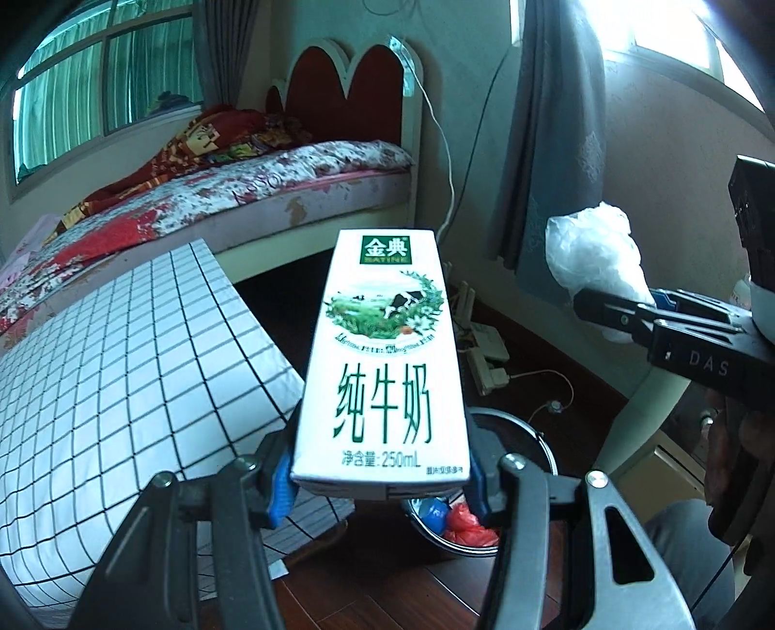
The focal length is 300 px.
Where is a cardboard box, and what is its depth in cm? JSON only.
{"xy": [383, 418], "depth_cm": 8.6}
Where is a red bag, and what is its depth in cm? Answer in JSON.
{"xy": [464, 530], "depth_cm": 39.0}
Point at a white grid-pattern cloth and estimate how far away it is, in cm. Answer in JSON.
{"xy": [157, 372], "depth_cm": 24.0}
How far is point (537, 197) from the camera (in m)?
0.512
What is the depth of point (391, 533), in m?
0.491
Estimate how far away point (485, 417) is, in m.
0.446
